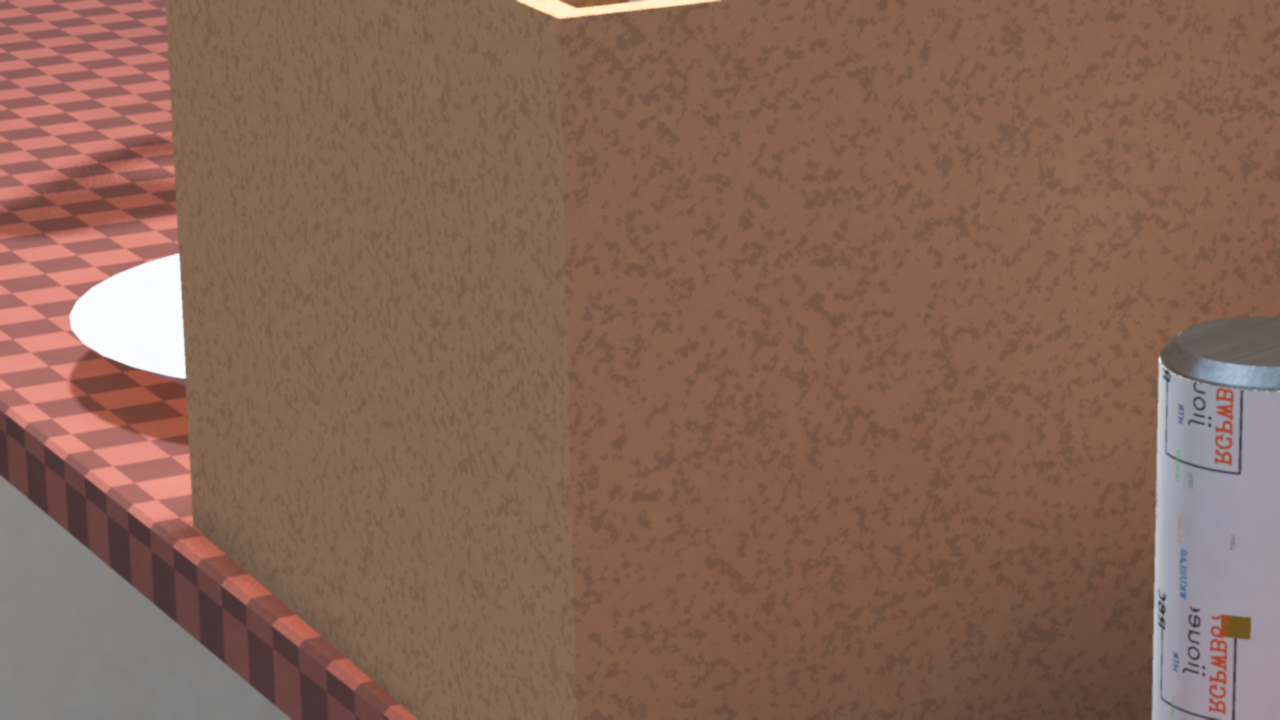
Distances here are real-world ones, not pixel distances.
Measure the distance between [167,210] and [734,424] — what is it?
71.1 cm

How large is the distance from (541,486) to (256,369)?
0.215 meters

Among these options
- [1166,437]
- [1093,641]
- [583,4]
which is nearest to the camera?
[1166,437]

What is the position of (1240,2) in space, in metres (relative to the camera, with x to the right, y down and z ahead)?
(0.158, -0.094, 1.048)

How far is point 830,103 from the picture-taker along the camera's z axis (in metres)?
1.002

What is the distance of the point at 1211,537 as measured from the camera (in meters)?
0.985

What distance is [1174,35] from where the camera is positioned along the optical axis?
1042mm

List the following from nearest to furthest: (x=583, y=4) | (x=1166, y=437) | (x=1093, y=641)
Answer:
(x=1166, y=437) < (x=1093, y=641) < (x=583, y=4)

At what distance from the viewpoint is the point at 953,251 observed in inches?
40.51

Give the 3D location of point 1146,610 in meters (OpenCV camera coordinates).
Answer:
(0.138, 0.068, 1.085)

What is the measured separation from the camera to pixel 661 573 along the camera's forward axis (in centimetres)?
101.5

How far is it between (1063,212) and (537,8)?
158 mm

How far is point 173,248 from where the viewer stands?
5.327ft

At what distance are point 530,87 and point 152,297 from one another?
526 millimetres

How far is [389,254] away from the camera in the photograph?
1.091 m

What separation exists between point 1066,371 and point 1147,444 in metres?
0.035

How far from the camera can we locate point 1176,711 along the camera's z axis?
3.299 ft

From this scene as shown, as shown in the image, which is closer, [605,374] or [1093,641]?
[605,374]

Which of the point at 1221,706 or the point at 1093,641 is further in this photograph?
the point at 1093,641

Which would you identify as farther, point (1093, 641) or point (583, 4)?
point (583, 4)

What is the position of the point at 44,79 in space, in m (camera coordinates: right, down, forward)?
(-0.289, -0.136, 1.936)

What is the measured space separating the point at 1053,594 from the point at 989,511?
0.110 feet

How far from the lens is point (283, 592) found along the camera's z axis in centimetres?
121.3
